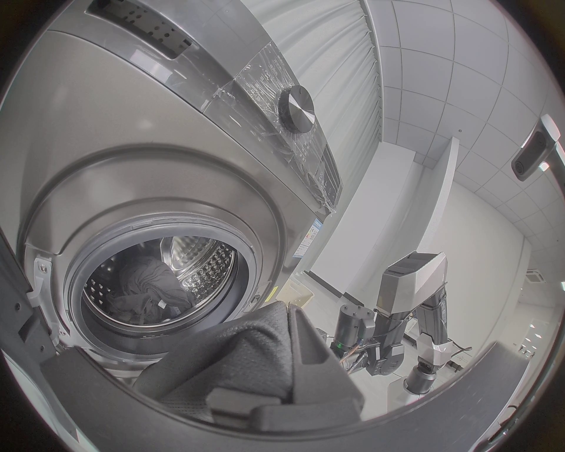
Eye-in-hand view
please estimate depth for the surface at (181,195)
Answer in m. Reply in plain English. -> 0.14 m, roughly.
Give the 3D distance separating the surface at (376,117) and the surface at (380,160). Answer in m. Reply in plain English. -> That's roughly 0.78 m.
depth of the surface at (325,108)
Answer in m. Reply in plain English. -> It's about 0.92 m away.
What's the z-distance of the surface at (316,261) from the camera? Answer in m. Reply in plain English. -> The camera is 2.45 m from the surface at (316,261).
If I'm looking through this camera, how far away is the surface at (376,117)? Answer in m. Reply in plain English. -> Estimated at 1.73 m.
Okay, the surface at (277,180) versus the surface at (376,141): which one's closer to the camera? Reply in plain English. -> The surface at (277,180) is the nearer one.
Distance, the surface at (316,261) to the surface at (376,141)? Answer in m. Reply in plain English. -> About 2.32 m.
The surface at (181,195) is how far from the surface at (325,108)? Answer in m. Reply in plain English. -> Best guess: 1.21 m.
